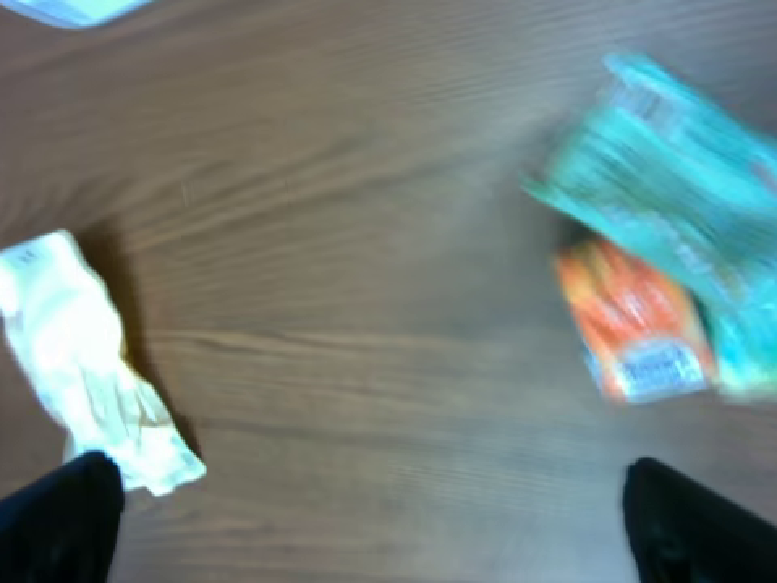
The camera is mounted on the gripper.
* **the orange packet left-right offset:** 4.9 inches right
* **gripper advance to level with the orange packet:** 5.5 inches
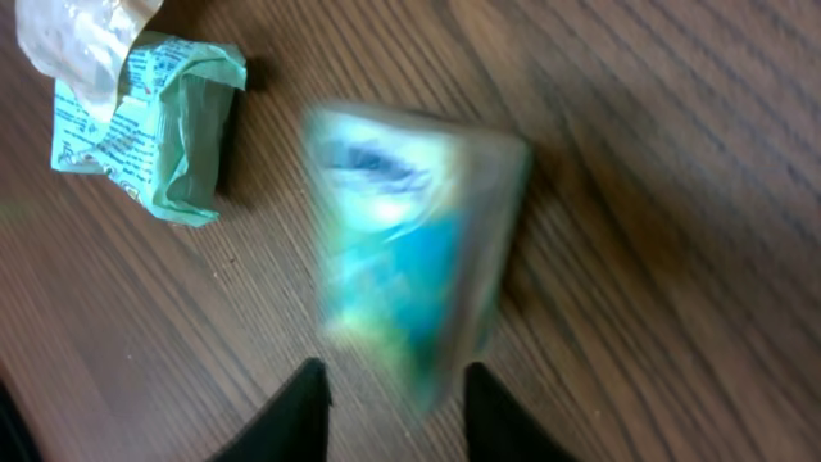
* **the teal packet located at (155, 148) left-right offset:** 3.5 inches left
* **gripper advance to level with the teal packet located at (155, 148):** 2.8 inches
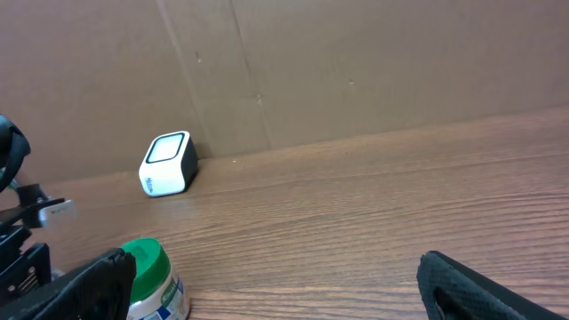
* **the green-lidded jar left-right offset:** 4.5 inches left
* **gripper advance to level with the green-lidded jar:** 4.5 inches
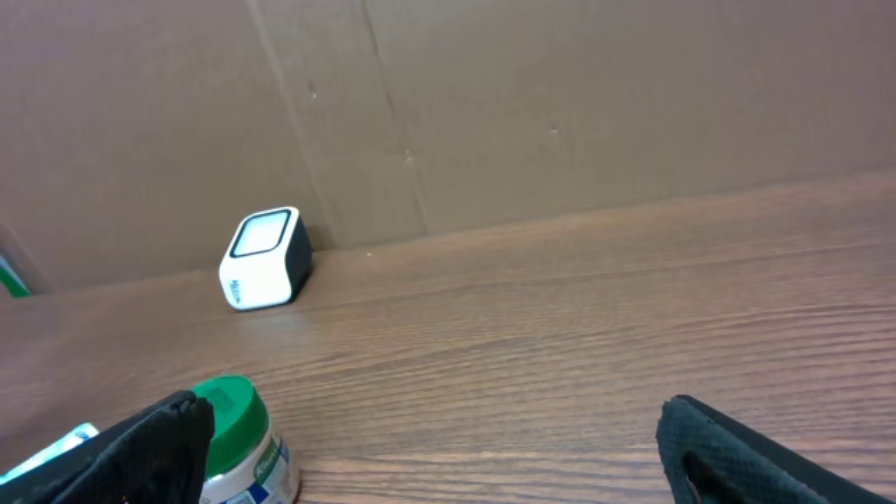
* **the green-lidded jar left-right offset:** 4.5 inches left
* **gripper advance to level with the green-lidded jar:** 4.5 inches
